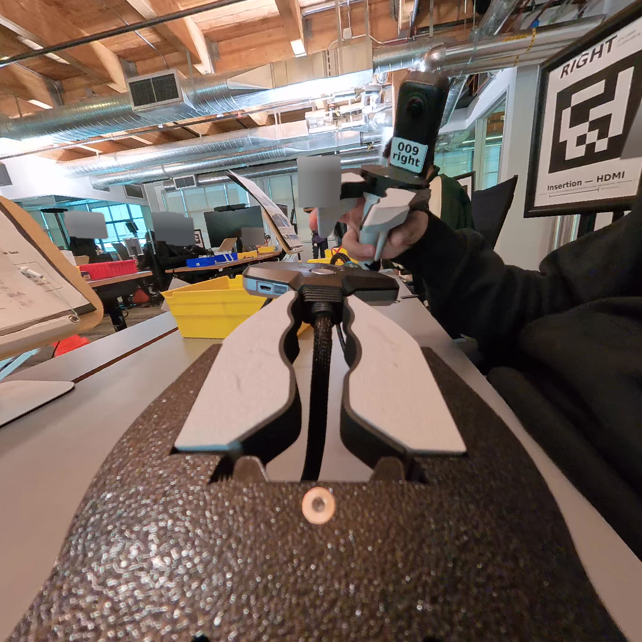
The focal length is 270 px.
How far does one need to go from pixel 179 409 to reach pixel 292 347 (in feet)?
0.143

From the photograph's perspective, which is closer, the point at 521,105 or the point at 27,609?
the point at 27,609

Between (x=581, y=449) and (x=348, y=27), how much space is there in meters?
4.799

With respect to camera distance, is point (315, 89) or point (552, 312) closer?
point (552, 312)

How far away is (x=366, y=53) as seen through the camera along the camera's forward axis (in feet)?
9.737

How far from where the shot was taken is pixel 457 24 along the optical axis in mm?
3052

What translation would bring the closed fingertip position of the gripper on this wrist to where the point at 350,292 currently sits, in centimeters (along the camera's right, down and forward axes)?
(1.7, -0.6, 1.2)

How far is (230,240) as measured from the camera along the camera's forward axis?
3.716 metres

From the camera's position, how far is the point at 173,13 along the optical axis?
2347 millimetres

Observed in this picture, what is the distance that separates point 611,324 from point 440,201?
38.03 inches

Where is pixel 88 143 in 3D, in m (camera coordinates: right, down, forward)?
(-4.224, -3.223, 4.885)

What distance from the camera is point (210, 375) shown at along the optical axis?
0.266 ft

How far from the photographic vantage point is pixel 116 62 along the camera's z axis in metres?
3.541

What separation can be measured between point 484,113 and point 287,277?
5.433 metres

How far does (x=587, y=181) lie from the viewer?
0.530 meters

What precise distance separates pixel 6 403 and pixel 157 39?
495.1 centimetres

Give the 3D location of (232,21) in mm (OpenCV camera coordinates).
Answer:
(-1067, -3604, 3238)

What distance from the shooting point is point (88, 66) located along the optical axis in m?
3.180

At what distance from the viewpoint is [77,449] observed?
26.8 centimetres

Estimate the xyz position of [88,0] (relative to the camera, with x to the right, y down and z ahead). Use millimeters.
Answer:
(-2401, -3309, 2781)

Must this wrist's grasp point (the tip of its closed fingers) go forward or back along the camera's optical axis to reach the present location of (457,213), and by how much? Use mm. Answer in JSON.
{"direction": "forward", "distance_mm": 963}

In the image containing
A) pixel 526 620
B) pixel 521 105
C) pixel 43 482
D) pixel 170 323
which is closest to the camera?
pixel 526 620

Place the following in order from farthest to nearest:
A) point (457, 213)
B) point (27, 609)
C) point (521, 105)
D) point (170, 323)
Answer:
point (521, 105) > point (457, 213) > point (170, 323) > point (27, 609)

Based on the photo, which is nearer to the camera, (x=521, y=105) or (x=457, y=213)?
(x=457, y=213)

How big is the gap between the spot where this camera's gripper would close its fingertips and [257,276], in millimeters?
46

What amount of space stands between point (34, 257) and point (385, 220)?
0.491 metres

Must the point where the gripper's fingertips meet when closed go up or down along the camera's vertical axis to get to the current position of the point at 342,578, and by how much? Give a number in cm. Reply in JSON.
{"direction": "down", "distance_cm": 5.0}
